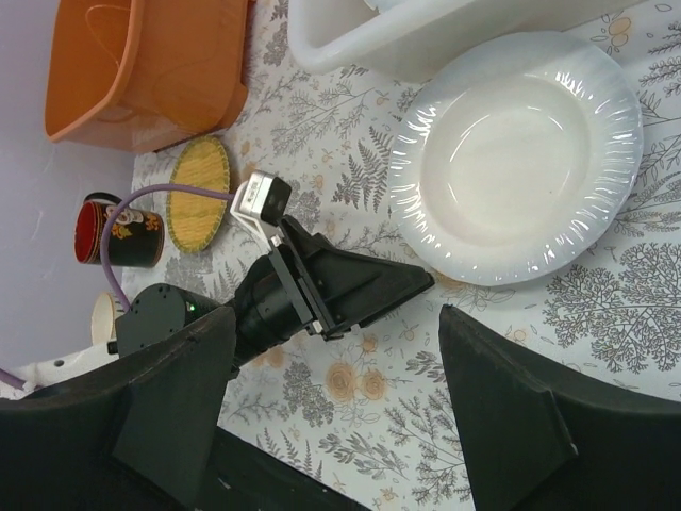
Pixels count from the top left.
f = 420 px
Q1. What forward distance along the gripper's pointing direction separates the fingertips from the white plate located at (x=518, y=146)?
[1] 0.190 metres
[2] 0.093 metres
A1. [1]

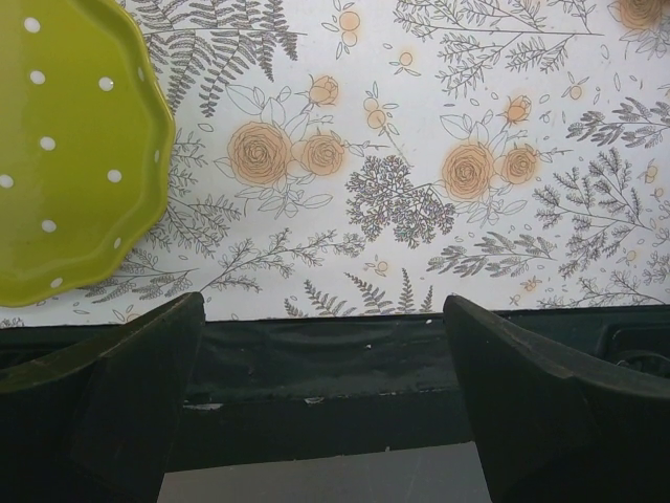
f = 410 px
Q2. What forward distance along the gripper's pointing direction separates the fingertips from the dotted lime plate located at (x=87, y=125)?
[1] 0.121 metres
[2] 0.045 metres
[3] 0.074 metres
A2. [1]

